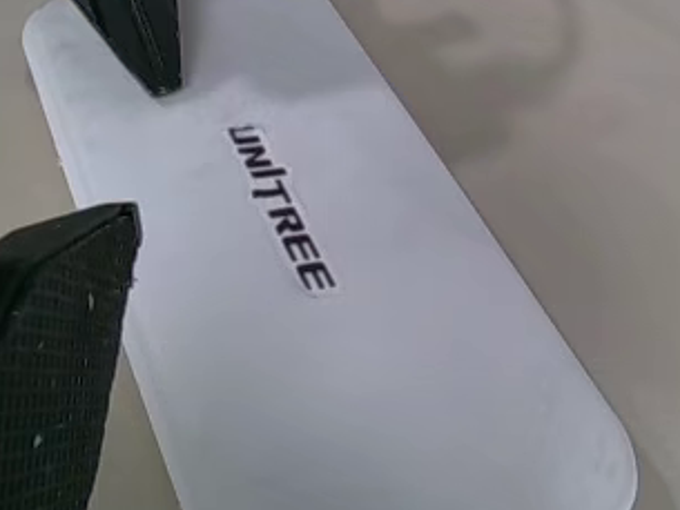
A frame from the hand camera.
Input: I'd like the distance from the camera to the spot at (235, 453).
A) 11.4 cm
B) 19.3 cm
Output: B) 19.3 cm
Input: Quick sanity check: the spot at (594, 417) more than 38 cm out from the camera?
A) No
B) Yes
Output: A) No
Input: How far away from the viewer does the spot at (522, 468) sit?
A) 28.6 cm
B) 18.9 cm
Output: B) 18.9 cm
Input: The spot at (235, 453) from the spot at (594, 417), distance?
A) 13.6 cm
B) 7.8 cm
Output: B) 7.8 cm
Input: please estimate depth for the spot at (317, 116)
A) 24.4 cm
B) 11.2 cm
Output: A) 24.4 cm
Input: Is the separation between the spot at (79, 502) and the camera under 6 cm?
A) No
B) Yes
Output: A) No
